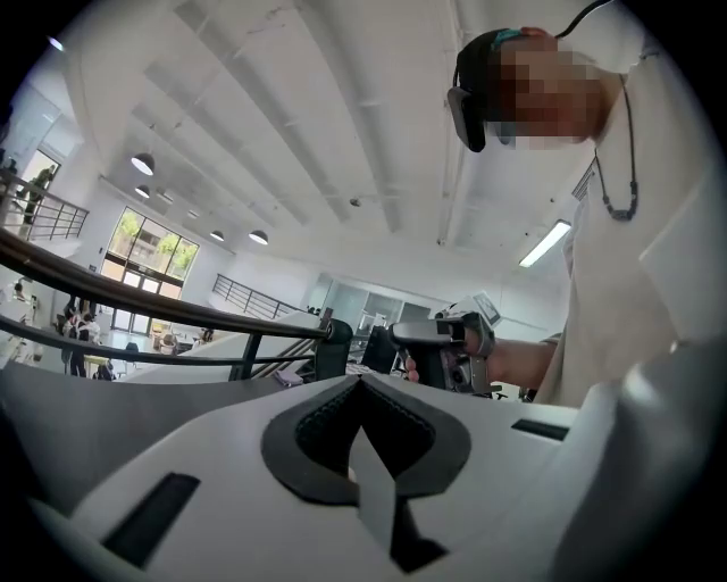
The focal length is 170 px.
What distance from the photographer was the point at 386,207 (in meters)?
3.291

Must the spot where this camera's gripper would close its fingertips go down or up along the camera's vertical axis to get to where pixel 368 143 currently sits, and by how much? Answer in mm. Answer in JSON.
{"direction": "up", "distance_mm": 2217}

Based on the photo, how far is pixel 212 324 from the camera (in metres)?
0.567

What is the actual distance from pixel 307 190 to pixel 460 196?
337.3 cm

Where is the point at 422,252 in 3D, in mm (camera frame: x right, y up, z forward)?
(1423, 879, 3784)

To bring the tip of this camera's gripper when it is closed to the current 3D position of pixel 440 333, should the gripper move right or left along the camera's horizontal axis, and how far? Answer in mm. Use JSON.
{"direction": "right", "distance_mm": 97}

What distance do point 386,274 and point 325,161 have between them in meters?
2.717

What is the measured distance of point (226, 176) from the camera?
3.470 metres

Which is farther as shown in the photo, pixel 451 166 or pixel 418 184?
pixel 418 184

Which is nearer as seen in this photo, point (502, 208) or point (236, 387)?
point (236, 387)

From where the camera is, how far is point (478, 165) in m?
1.719

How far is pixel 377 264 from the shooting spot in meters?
4.057

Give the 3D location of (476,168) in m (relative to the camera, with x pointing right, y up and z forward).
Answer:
(1.587, 1.671, 1.785)

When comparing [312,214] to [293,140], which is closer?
[293,140]

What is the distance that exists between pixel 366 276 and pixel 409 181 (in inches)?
88.39

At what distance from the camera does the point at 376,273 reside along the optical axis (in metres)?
4.008

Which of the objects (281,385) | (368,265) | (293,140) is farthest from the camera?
(368,265)

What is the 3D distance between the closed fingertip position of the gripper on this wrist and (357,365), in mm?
1800

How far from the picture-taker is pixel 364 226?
445.1cm

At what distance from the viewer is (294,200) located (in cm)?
424.8

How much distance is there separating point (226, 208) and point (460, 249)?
23.840ft

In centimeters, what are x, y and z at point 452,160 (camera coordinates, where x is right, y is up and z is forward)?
(118.7, 167.5, 173.7)

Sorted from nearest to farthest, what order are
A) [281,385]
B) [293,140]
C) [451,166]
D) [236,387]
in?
[236,387] → [281,385] → [451,166] → [293,140]

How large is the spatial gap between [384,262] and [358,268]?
66.1 centimetres

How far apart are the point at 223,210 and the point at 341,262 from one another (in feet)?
16.002

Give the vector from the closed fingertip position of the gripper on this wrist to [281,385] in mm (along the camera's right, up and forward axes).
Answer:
(-410, -431, 654)

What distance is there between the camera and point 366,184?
10.096 ft
